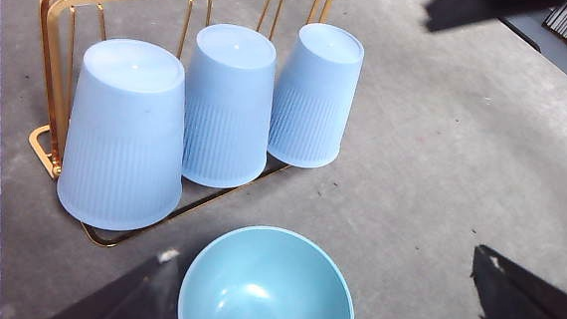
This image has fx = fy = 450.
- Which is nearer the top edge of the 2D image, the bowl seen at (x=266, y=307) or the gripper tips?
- The gripper tips are nearer the top of the 2D image than the bowl seen at (x=266, y=307).
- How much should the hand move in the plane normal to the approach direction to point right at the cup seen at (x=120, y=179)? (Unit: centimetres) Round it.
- To center the cup seen at (x=120, y=179) on the tool axis, the gripper moves 13 centimetres left and 5 centimetres down.
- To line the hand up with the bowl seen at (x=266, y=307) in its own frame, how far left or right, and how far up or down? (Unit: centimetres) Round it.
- The gripper should go 5 centimetres left and 16 centimetres down.
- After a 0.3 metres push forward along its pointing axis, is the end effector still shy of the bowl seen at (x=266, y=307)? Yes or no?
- No.
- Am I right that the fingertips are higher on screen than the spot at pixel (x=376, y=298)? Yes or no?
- Yes.
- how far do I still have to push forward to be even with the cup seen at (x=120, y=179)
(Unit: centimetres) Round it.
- 17 centimetres forward.
